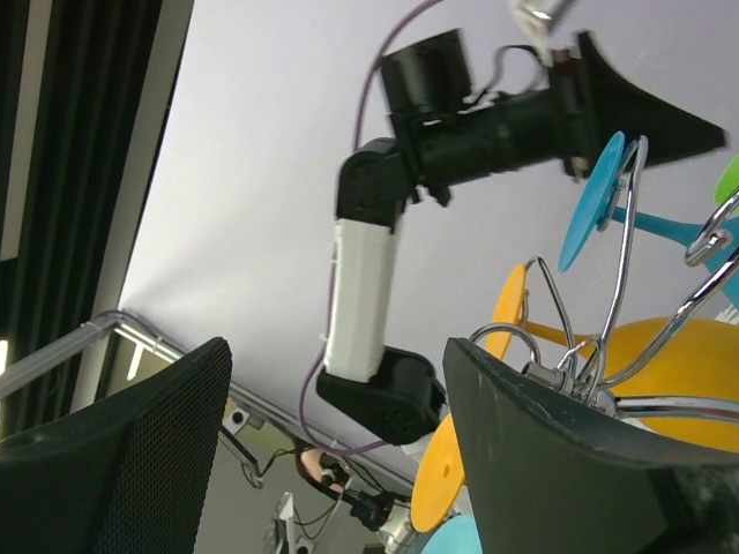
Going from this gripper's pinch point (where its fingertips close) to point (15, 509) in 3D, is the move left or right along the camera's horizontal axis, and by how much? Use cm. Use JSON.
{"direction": "left", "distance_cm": 2.8}

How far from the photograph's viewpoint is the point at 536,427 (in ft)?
0.269

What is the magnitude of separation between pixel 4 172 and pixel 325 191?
5.736 ft

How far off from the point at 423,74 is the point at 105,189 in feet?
8.547

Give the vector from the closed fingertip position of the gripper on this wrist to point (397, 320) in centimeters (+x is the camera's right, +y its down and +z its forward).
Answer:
(5.8, 5.7, 74.0)

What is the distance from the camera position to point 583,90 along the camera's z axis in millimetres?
354

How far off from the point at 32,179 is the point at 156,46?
0.865 meters

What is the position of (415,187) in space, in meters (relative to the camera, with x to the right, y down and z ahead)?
(0.038, -0.076, 0.426)

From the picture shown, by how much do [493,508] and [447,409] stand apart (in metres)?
0.470

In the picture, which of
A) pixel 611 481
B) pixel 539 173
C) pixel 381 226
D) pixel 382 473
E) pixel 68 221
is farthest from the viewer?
pixel 68 221

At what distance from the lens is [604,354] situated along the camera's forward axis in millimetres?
211

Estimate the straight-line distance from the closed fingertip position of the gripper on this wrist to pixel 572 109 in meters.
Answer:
0.293

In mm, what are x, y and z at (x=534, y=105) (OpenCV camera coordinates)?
(122, -128, 379)

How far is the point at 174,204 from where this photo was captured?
940 mm

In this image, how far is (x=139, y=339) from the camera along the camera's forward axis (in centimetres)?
102.9

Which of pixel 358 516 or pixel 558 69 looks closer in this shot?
pixel 558 69

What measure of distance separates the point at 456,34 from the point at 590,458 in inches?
15.60

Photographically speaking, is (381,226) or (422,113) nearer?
(422,113)

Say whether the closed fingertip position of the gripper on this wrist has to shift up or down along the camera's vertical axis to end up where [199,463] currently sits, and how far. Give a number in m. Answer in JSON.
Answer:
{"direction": "down", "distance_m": 0.023}

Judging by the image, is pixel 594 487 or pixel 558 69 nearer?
pixel 594 487

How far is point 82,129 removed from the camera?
2185 mm

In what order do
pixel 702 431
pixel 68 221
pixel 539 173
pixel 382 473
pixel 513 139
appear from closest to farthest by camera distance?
pixel 702 431 < pixel 513 139 < pixel 539 173 < pixel 382 473 < pixel 68 221

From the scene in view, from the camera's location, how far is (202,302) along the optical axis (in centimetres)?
99.4

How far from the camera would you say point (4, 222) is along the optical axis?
80.10 inches

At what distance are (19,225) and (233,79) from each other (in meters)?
1.854

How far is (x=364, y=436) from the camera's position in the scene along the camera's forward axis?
0.992 meters

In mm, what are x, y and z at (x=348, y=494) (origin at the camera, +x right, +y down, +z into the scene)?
(-46, 453, 1031)
